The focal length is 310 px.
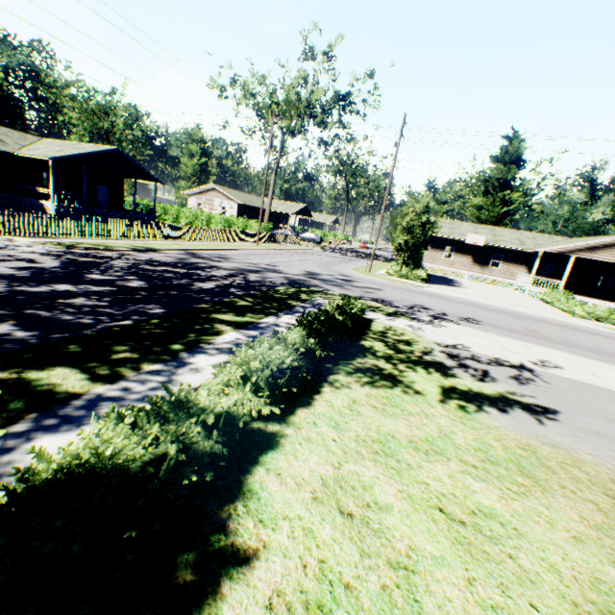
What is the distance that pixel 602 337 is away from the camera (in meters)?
16.5

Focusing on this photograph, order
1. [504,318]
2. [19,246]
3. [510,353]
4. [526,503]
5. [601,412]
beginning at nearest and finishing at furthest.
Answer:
[526,503], [601,412], [510,353], [19,246], [504,318]

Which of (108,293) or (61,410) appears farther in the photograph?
(108,293)

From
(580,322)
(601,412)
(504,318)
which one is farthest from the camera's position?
(580,322)

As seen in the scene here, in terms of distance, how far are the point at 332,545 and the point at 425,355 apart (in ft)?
22.5

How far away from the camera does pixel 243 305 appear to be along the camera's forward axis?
10383 millimetres

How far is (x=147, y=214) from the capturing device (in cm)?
3325

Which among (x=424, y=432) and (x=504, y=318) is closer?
(x=424, y=432)

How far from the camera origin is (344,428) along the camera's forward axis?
504 centimetres

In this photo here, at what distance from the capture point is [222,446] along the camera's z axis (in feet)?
12.0

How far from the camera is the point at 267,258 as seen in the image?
79.5ft

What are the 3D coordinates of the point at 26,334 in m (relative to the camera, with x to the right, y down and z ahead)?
(-5.63, 0.55, 6.16)

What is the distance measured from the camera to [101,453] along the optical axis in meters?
2.67

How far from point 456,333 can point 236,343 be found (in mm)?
8660

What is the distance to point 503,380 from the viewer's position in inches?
325

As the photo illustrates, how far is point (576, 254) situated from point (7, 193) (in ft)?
164

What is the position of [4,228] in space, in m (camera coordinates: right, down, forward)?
(-14.25, -3.73, 14.45)

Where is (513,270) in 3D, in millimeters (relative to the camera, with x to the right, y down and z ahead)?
(22770, -4087, 33969)

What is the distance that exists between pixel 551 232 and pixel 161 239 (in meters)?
89.0

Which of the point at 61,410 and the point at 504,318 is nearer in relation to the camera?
the point at 61,410

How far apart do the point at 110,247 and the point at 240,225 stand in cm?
2257

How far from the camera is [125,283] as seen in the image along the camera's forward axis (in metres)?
10.7

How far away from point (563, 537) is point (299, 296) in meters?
10.5
